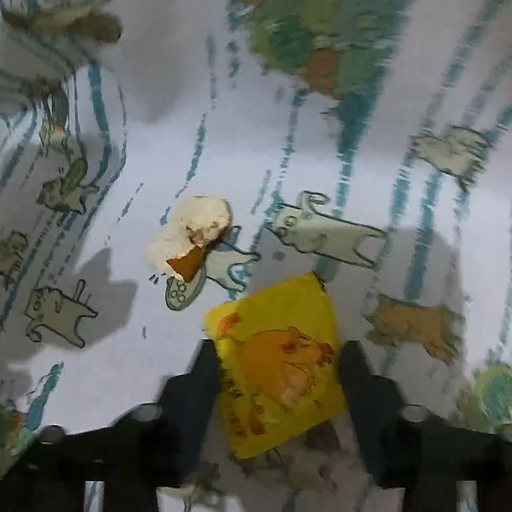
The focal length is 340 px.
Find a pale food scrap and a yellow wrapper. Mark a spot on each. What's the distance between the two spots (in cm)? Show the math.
Pale food scrap: pixel (192, 236), depth ≈ 15.4 cm
Yellow wrapper: pixel (277, 367), depth ≈ 11.7 cm
Offset across the image ≈ 6.4 cm
Depth offset = 15.4 − 11.7 = 3.7 cm
Total distance = √(offset across the image² + depth offset²) = √(6.4² + 3.7²) = 7.4 cm
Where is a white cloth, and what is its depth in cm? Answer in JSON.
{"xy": [419, 222], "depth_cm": 15.0}
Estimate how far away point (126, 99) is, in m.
0.148
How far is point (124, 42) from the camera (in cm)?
10.5
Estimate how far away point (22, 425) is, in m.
0.125
